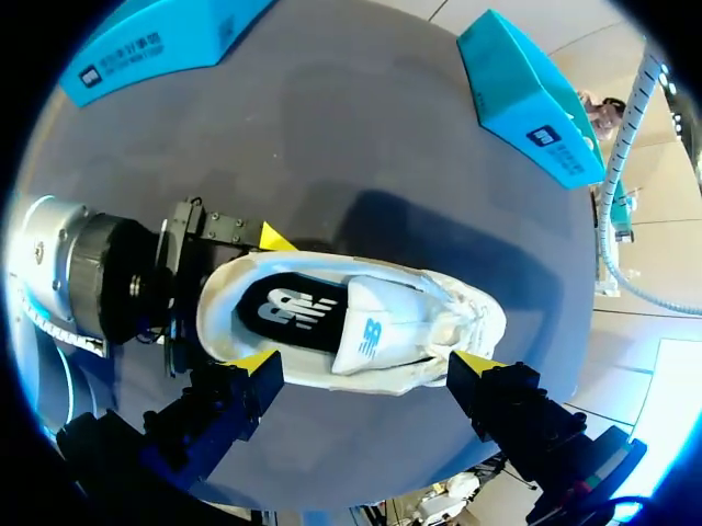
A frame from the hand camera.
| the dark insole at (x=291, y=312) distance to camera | 6.7 in |
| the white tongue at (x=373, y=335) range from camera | 5.3 in |
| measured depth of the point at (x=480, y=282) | 11.1 in |
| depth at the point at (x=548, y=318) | 14.1 in |
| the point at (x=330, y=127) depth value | 8.5 in |
